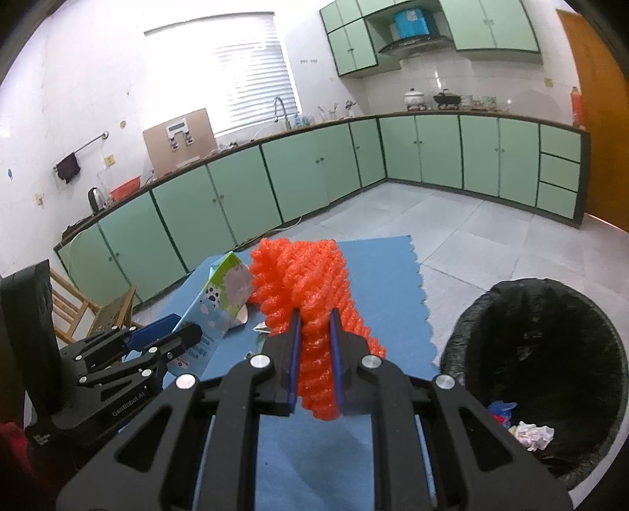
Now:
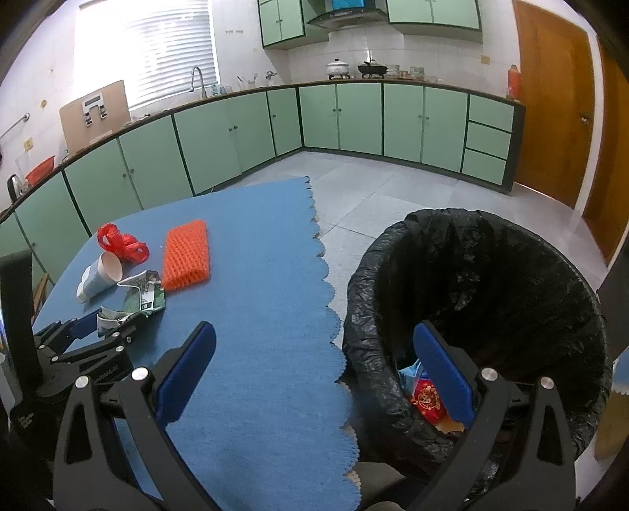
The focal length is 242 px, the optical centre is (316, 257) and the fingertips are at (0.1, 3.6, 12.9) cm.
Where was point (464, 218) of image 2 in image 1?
[535, 288]
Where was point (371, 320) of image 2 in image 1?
[462, 375]
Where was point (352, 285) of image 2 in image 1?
[450, 348]
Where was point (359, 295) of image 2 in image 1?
[455, 357]
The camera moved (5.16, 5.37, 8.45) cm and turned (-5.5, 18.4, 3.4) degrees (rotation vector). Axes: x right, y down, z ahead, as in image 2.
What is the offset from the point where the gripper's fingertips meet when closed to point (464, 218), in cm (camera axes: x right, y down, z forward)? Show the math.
Match in image 1: (535, 288)
Lens distortion: too large to triangulate
Depth by eye: about 27.9 cm
Right of the camera: about 20.1 cm
Down from the camera: about -5.2 cm
From the fingertips = (right, down, depth) - fingertips = (20.1, -5.2, 27.9) - (0.1, 3.6, 12.9) = (20.0, -8.8, 15.0) cm
Would the fingertips close on that exact spot? no
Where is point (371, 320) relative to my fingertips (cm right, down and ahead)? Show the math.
Match in image 1: (462, 375)
Lens distortion: too large to triangulate
Depth by eye: about 17.6 cm
Right of the camera: about 4.2 cm
Down from the camera: about 4.8 cm
From the fingertips = (right, down, depth) - fingertips = (4.2, 4.8, 17.6) - (0.1, 3.6, 12.9) = (4.1, 1.2, 4.7) cm
Would the fingertips close on that exact spot? no
